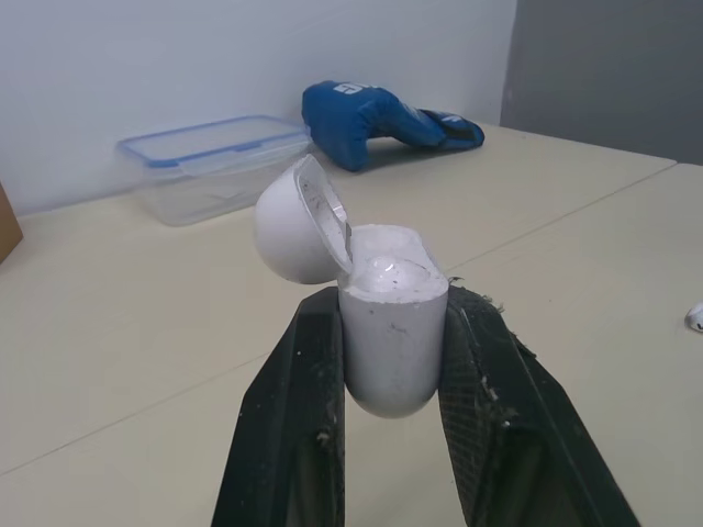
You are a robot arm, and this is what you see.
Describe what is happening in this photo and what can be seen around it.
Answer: A dark two-fingered gripper is holding a small white case with its lid flipped open. Behind it, a clear plastic container with a blue rim and a blue padded item sit on a pale surface against a light wall. Part of a small white object shows at the right edge, and a brown corner shows at the left.
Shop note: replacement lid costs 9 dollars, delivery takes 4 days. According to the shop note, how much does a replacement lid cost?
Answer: A replacement lid costs 9 dollars.
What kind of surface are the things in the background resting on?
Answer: A pale cream tabletop
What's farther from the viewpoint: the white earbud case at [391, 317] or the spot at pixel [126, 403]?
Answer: Between the white earbud case at [391, 317] and the spot at pixel [126, 403], the one lying at greater depth is the spot at pixel [126, 403].
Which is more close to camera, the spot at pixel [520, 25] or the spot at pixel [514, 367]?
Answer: Measured from the camera, the closer of the spot at pixel [520, 25] and the spot at pixel [514, 367] is the spot at pixel [514, 367].
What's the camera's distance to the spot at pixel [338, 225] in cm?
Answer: The spot at pixel [338, 225] lies at roughly 8.8 cm from the camera.
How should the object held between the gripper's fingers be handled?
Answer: Grip it gently by its lower body and avoid straining the open hinged lid.
